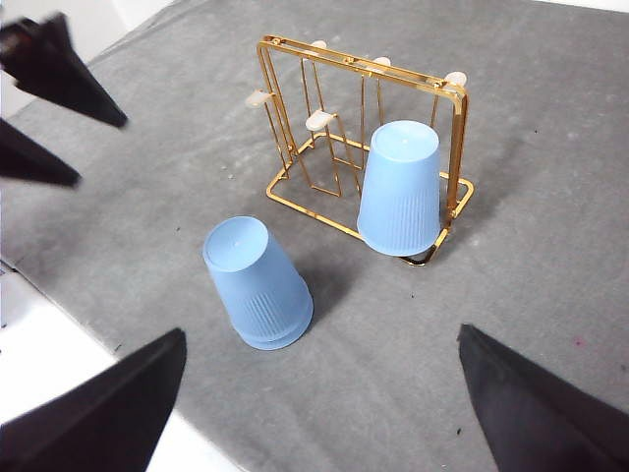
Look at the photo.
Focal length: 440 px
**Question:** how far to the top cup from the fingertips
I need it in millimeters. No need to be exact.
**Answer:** approximately 270 mm

